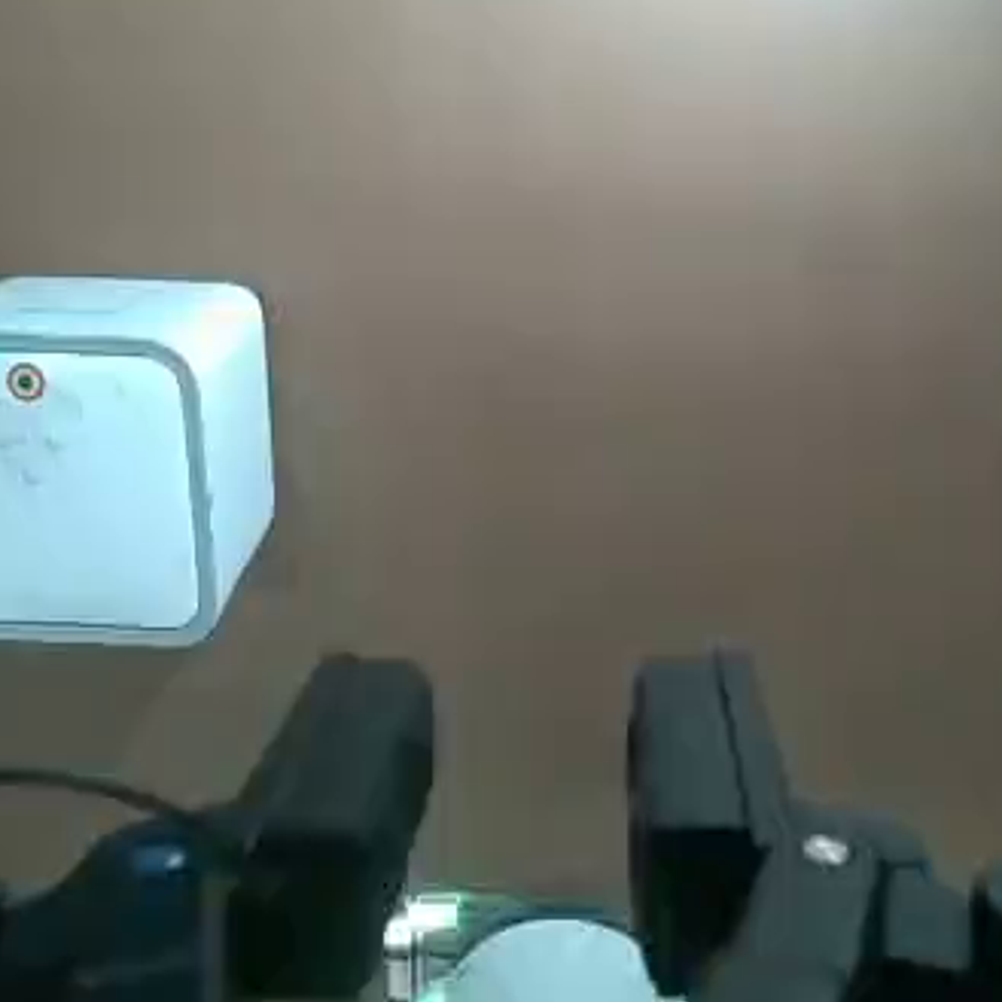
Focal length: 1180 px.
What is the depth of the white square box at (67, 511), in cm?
55.8
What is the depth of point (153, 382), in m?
0.501
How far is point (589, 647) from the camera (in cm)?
67.1
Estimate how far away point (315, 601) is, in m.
0.664
